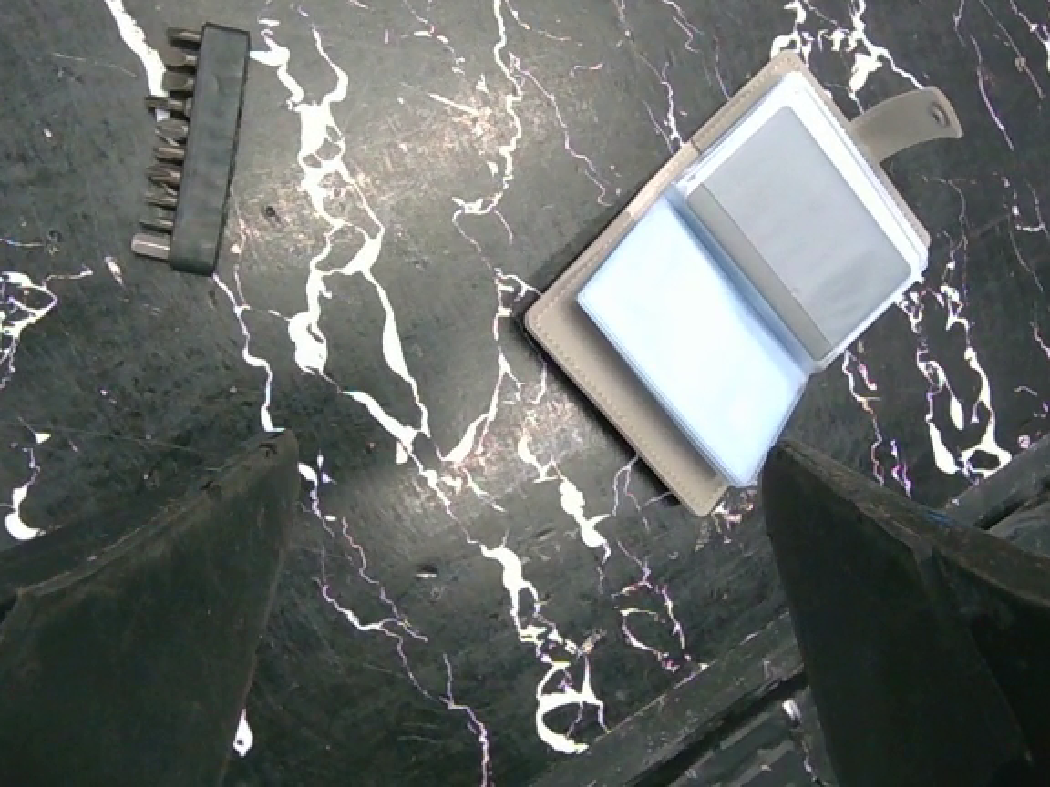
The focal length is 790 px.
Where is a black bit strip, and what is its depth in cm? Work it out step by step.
Location: (197, 173)
Edge pixels: (171, 267), (206, 24)
Apparent span = √((206 - 171)² + (267 - 24)²) = 246 px
Actual span ≈ 7.7 cm
Distance = focal length · actual span / apparent span = 790 · 7.7 / 246 = 24.7 cm
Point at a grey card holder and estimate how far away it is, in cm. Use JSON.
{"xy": [739, 286], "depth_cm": 30.2}
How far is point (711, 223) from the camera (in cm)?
29.2
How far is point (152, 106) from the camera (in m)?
0.247
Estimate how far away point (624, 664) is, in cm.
30.5
